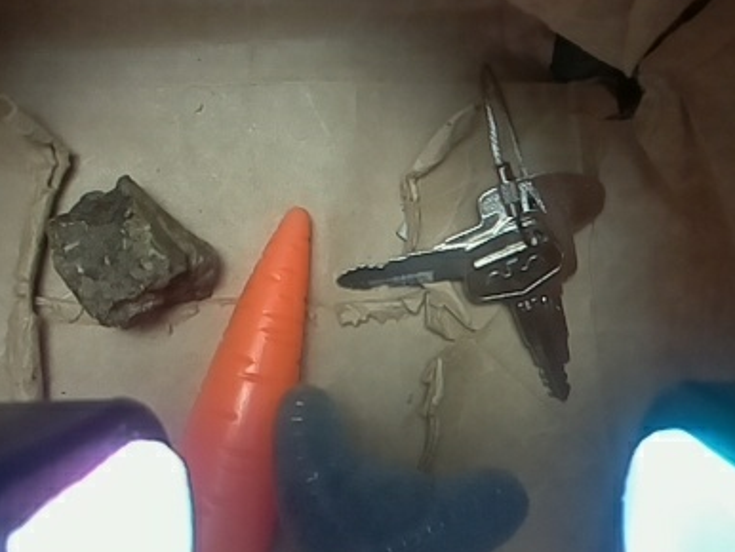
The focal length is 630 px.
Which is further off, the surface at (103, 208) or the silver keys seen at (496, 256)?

The silver keys seen at (496, 256)

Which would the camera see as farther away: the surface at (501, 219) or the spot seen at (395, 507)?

The surface at (501, 219)

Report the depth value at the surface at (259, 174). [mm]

177 mm

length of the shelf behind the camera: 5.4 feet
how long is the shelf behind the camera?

5.4 feet

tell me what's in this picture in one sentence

a rough rock, a shiny toy-like carrot, a bunch of metal keys on a wire loop and a rounded blue-grey object sit on a crinkled brown paper-like surface.

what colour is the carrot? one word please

orange

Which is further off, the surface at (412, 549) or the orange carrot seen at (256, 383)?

The orange carrot seen at (256, 383)

